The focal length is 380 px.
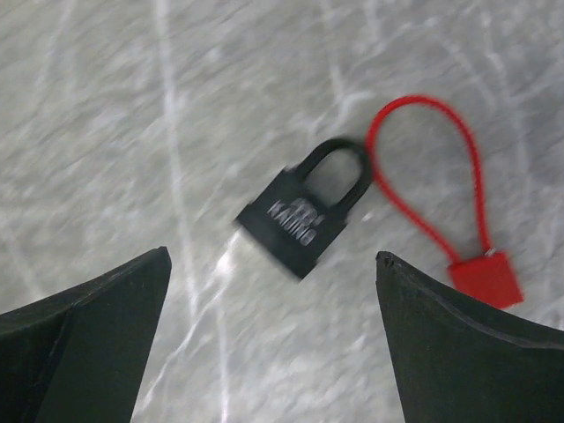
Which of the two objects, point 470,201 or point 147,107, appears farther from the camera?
point 147,107

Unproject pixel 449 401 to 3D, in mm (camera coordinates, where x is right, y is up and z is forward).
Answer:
(36, -40, 81)

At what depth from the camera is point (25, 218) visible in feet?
0.966

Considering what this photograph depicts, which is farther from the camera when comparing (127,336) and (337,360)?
(337,360)

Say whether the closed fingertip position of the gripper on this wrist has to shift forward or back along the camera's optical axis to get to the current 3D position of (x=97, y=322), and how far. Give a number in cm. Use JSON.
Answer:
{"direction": "back", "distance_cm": 5.5}

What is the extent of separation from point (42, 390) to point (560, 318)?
0.891ft

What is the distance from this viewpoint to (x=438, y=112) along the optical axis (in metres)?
0.238

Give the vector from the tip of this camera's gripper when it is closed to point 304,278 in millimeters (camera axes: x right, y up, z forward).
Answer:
(20, -27, 110)

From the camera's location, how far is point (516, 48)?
22.7 centimetres

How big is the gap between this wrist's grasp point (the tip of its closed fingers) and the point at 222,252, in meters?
0.125

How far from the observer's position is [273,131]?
256mm

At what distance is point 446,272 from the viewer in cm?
24.3

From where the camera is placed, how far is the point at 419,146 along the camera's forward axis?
9.48 inches

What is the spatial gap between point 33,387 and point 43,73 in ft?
0.933

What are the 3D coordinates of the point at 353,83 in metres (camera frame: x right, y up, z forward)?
(0.046, 0.083, 0.245)

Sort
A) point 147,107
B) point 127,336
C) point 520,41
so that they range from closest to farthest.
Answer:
point 127,336, point 520,41, point 147,107

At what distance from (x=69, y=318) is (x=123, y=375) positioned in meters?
0.036

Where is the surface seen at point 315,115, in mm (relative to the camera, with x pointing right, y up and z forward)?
(22, 63, 251)

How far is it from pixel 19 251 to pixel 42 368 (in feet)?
0.900

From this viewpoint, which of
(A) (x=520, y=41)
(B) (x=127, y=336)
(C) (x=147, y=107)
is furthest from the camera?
(C) (x=147, y=107)

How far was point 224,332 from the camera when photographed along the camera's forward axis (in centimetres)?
27.2

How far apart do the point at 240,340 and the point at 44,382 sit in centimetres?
20.5

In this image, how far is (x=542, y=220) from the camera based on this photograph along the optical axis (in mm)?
231

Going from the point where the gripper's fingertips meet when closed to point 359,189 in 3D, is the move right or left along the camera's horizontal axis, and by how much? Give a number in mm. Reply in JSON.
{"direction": "right", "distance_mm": 53}

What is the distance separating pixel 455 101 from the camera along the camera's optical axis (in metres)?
0.236

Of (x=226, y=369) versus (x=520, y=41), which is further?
(x=226, y=369)

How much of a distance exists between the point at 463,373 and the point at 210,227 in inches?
8.40
